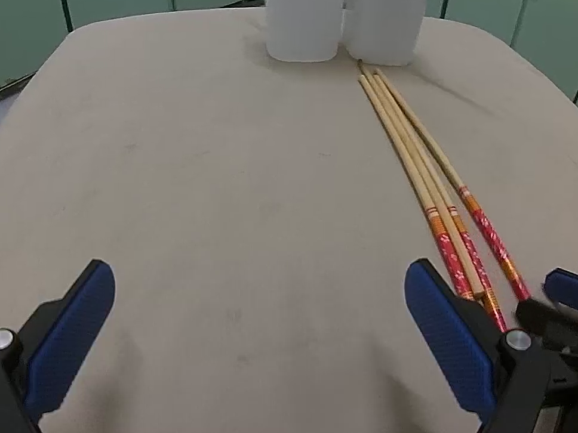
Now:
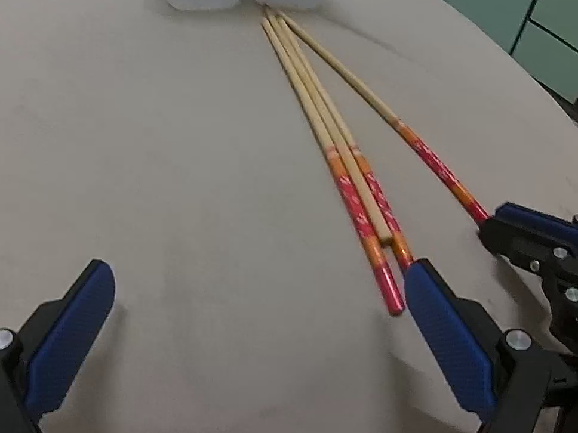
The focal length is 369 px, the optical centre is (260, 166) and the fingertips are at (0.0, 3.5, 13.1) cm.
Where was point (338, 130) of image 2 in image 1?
[437, 190]
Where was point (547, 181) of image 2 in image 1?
out of view
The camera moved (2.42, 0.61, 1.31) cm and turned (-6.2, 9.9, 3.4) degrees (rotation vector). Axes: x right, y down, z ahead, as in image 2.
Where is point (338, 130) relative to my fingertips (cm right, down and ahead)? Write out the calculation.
In image 1: (437, 190)
Lens distortion: too large to triangulate
Depth ≈ 19.1 cm
Right of the camera = (x − centre x) × depth ÷ focal length = (338 − 260) × 19.1 ÷ 369 = 4.0 cm
Down from the camera = (y − centre y) × depth ÷ focal length = (130 − 166) × 19.1 ÷ 369 = -1.9 cm
From the fingertips = (right, down, depth) − fingertips = (4.0, -1.9, 19.1) − (0.0, 3.5, 13.1) = (4.0, -5.4, 6.0) cm
Between the fingers? no
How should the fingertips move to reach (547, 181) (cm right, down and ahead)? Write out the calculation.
In image 1: out of view, so can't triangulate
Depth ≈ 18.6 cm
Right of the camera ≈ 18.8 cm
Down from the camera ≈ 1.0 cm
From the fingertips = (right, down, depth) − fingertips = (18.8, 1.0, 18.6) − (0.0, 3.5, 13.1) = (18.8, -2.5, 5.5) cm
Between the fingers? no
